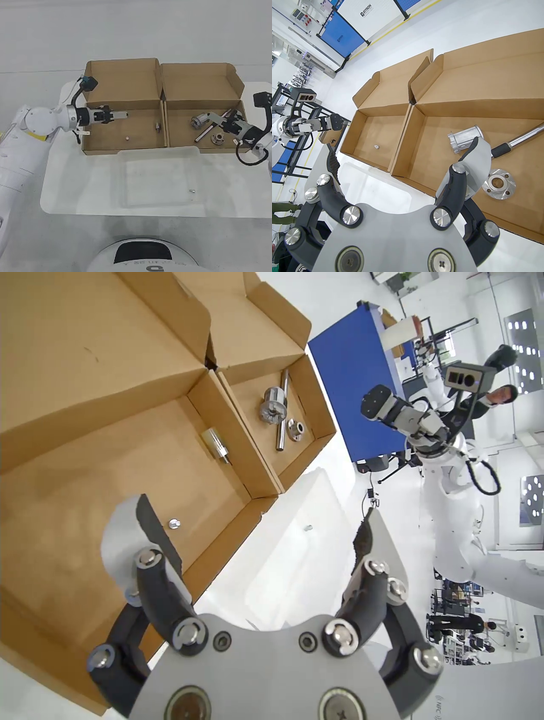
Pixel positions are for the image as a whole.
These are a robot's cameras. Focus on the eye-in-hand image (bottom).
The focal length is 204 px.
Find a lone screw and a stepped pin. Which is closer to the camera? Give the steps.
Lone screw: at (308, 528), depth ≈ 50.3 cm
Stepped pin: at (217, 445), depth ≈ 31.5 cm
Comparison: 31.5 < 50.3
Answer: stepped pin
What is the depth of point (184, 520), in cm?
28.3
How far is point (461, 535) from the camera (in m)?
0.461
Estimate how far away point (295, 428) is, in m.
0.491
